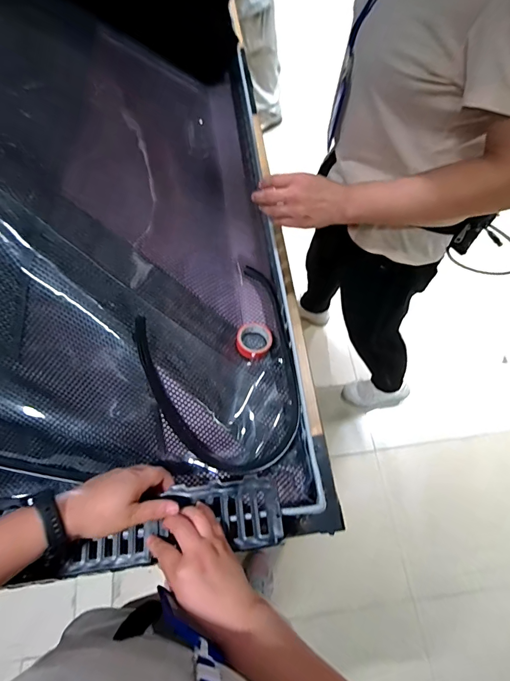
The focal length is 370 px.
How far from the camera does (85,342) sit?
48.0cm

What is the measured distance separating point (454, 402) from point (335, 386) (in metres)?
0.58

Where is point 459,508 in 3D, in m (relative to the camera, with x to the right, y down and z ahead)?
(0.703, 0.577, 1.271)

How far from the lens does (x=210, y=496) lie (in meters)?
0.44

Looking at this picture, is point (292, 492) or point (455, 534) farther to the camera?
point (455, 534)

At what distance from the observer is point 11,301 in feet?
1.49

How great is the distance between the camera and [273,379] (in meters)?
0.58

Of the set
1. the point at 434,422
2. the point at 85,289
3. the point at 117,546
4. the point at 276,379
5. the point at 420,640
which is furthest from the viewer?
the point at 434,422

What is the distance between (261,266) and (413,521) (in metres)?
1.16

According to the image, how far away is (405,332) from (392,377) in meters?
0.64

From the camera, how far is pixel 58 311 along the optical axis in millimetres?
462

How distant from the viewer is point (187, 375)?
51.6 cm

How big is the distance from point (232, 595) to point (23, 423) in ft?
1.15

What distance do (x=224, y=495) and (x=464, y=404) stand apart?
1.50 metres

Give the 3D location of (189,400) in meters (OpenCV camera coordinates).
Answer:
(-0.091, 0.083, 0.510)

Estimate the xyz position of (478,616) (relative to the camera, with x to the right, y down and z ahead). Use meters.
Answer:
(0.697, 0.859, 1.155)

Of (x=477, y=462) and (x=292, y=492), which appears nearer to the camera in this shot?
(x=292, y=492)

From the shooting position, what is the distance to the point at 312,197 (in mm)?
530

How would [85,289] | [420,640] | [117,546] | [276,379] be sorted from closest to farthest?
[117,546] < [85,289] < [276,379] < [420,640]

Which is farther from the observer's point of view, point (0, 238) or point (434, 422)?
point (434, 422)

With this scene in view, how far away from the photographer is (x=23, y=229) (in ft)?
1.49

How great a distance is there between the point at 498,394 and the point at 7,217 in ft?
5.67

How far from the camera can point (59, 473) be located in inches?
20.31
